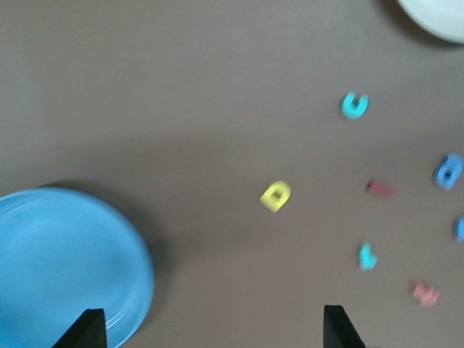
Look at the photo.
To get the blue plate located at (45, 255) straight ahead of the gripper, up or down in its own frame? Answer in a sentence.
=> To aim directly at the blue plate located at (45, 255), the end effector must shift, in its own frame, down.
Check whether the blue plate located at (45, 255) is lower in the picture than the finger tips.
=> No.
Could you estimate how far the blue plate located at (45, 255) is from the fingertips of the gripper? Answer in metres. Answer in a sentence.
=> The blue plate located at (45, 255) is 0.30 meters away.
